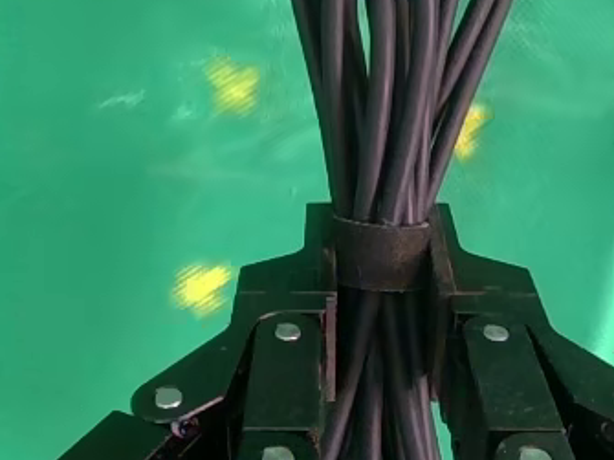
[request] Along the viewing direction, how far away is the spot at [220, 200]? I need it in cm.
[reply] 25.1 cm
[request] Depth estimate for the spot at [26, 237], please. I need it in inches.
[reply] 10.0 in
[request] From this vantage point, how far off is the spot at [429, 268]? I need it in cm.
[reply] 14.7 cm
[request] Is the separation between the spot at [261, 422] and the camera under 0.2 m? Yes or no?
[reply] yes
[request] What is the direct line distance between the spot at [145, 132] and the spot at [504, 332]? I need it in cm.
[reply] 15.8 cm
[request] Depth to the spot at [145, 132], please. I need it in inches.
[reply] 9.8 in
